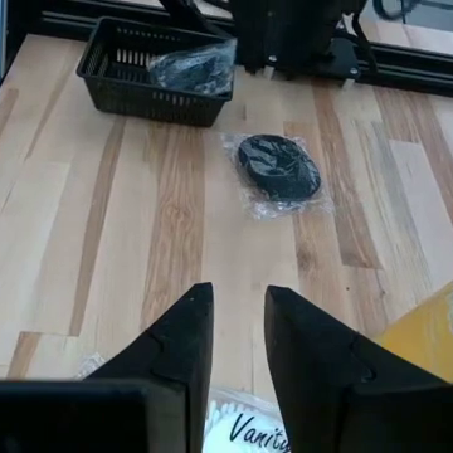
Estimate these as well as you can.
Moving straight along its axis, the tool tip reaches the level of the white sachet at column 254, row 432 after 0.11 meters.
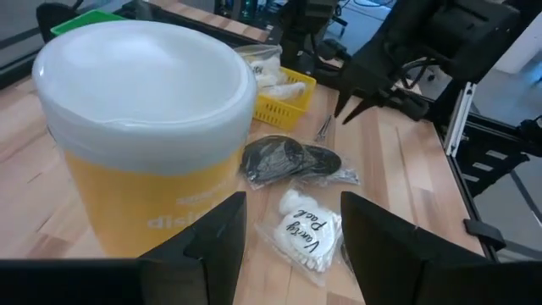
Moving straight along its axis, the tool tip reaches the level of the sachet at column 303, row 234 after 0.17 meters.
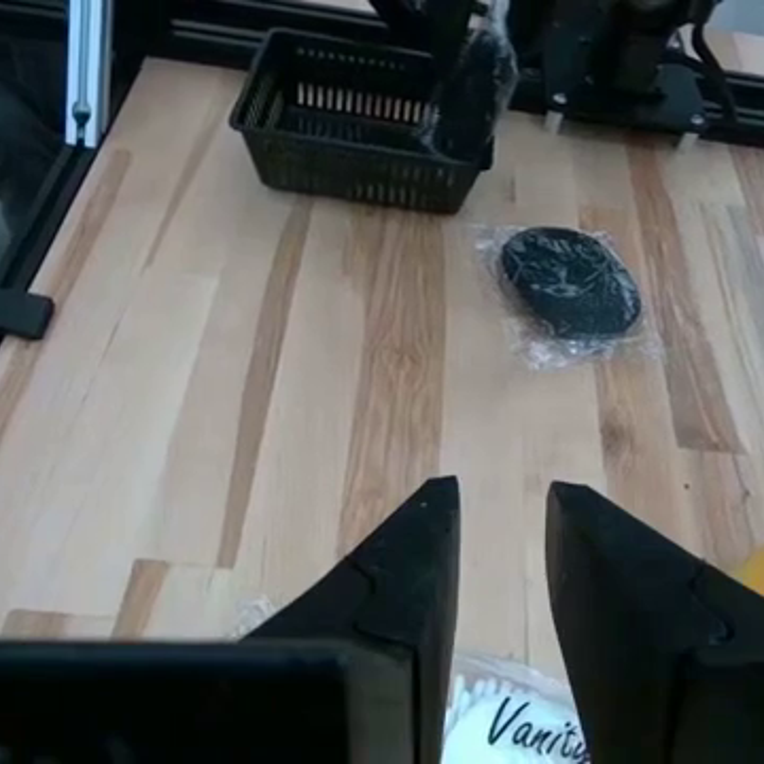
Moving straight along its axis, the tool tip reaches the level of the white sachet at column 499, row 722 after 0.11 meters.
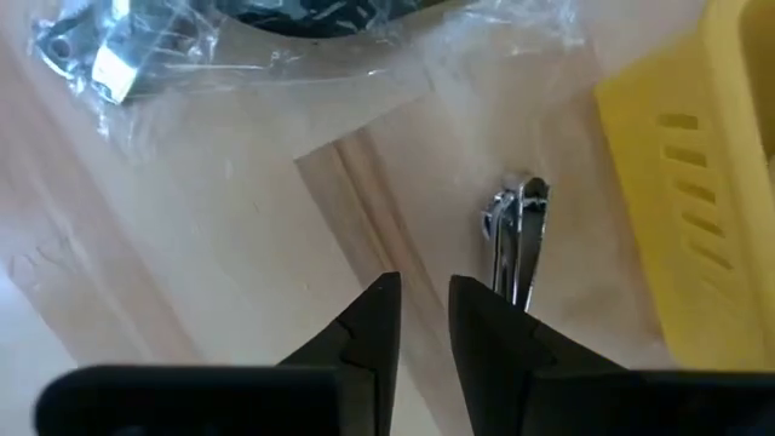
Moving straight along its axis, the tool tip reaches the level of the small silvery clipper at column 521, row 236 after 0.01 meters.
